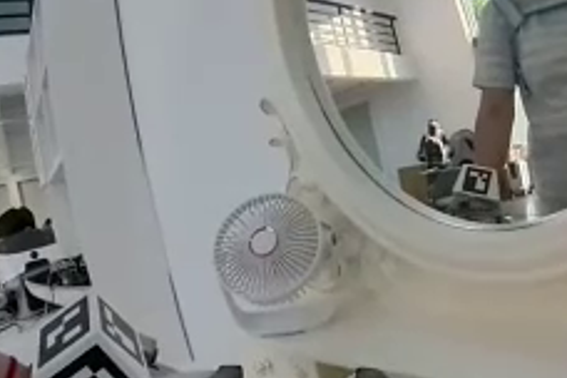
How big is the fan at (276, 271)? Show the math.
Real size ≈ 18.3 cm
Opposite edges: (276, 195), (276, 334)
Size in the image = 334 - 195 = 139 px
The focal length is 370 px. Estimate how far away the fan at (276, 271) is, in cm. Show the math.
Depth = focal length * real size / size in the image = 370 * 18.3 / 139 = 48.7 cm
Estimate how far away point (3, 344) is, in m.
0.961
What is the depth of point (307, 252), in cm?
44.9
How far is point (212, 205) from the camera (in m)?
0.869
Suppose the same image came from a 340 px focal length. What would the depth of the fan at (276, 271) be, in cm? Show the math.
Depth = focal length * real size / size in the image = 340 * 18.3 / 139 = 44.8 cm
